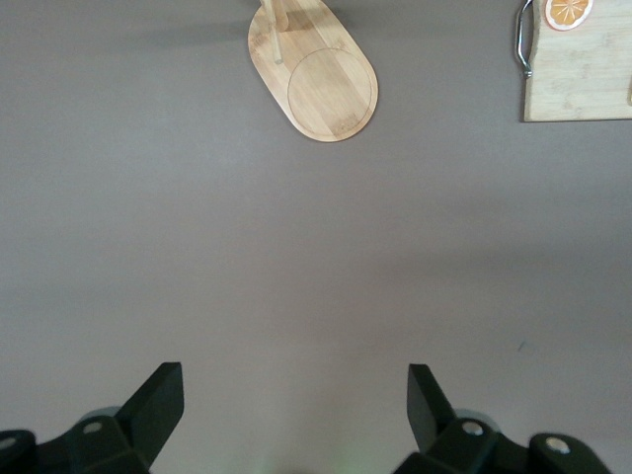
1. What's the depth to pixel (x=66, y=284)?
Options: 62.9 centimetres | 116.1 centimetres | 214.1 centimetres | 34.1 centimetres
62.9 centimetres
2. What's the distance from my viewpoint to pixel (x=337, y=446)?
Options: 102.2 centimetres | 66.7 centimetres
66.7 centimetres
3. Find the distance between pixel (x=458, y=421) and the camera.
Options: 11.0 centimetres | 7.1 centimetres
11.0 centimetres
